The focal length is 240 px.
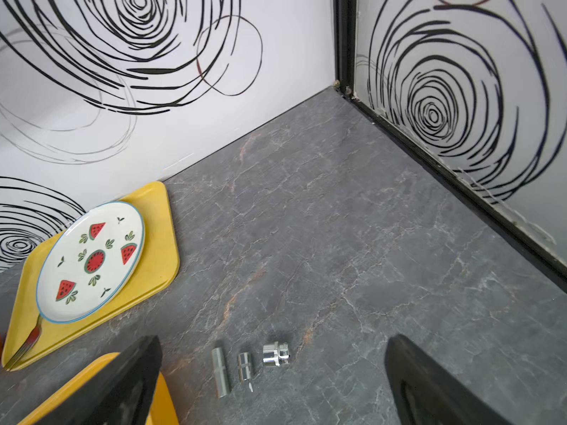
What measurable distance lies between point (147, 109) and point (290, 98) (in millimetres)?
279

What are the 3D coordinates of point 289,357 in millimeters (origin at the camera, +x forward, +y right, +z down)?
(270, 6, 154)

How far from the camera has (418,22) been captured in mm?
334

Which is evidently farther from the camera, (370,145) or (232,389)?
(370,145)

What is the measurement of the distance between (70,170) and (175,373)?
39.1 cm

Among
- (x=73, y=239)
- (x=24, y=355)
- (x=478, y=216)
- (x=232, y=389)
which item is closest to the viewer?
(x=232, y=389)

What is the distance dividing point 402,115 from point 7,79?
618 mm

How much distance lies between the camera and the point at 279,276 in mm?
331

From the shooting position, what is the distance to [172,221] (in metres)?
0.408

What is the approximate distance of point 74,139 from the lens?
0.395 metres

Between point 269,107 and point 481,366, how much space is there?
1.601ft

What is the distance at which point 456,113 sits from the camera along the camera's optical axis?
346 mm

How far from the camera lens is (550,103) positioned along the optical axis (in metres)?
0.249

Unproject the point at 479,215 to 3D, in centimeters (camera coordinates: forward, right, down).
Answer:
(31.2, 24.6, 0.4)

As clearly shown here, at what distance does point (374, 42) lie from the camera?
0.422m

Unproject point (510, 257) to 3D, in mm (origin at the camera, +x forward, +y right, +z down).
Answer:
(282, 257, 47)

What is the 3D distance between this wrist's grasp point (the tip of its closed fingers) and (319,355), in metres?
0.212

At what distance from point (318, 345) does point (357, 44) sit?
0.492 metres

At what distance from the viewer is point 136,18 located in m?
0.333

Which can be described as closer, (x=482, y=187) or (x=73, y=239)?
(x=482, y=187)

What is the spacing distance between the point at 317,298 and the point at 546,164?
29.0 cm

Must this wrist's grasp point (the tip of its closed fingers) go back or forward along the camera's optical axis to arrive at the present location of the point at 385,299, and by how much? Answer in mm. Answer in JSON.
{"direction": "forward", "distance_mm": 194}

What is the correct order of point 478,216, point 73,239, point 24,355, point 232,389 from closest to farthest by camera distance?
point 232,389 < point 478,216 < point 24,355 < point 73,239

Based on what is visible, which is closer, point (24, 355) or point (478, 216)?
point (478, 216)

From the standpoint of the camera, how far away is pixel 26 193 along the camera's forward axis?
416mm

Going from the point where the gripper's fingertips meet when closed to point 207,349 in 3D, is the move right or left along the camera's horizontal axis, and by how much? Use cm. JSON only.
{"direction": "left", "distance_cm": 9.5}

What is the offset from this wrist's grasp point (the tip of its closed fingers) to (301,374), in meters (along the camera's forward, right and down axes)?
(0.174, 0.024, 0.120)
